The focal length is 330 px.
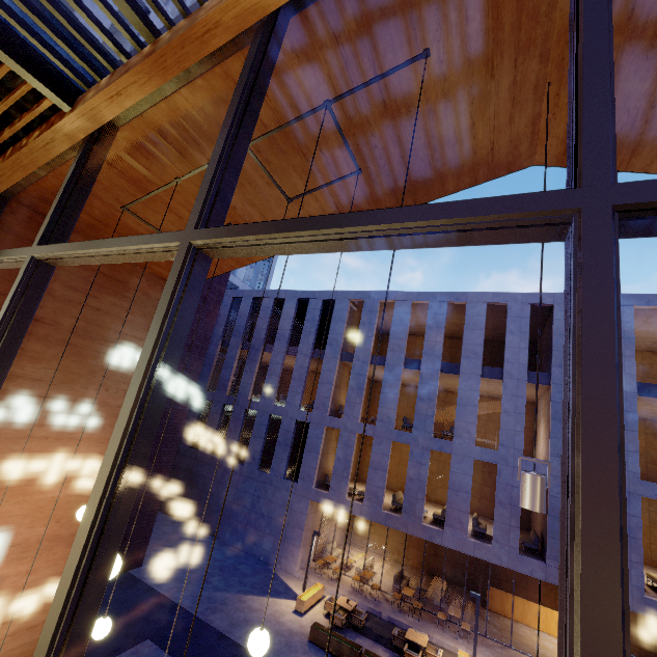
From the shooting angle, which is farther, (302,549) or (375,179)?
(302,549)

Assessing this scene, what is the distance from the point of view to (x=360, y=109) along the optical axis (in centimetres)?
355

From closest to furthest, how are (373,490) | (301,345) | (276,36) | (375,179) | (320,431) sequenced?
(276,36) → (375,179) → (373,490) → (320,431) → (301,345)

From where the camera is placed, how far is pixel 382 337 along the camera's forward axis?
1069 inches

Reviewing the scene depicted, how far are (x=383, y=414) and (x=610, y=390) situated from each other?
17968mm

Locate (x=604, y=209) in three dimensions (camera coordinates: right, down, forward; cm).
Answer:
(91, -39, 110)

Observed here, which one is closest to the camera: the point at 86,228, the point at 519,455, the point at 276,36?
the point at 276,36

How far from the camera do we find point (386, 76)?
324 centimetres

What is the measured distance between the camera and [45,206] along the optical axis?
4.47 m

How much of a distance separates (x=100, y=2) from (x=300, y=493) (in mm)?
19973

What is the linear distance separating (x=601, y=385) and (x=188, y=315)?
196 cm

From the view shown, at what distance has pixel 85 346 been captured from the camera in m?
5.20

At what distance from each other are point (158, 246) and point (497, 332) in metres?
23.2

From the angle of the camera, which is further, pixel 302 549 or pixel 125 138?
pixel 302 549

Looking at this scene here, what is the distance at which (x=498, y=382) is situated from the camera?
17.4 metres

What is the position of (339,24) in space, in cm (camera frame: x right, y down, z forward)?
(10, -260, 285)

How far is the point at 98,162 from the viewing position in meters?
3.33

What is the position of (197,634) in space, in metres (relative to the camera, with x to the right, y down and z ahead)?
(-4.63, 10.82, 11.70)

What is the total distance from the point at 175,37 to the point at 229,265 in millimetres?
3655

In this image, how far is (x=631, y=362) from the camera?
47.4 feet

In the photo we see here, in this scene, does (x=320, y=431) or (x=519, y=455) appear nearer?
(x=519, y=455)

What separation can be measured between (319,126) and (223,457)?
71.9 ft

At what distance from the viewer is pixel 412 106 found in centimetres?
355
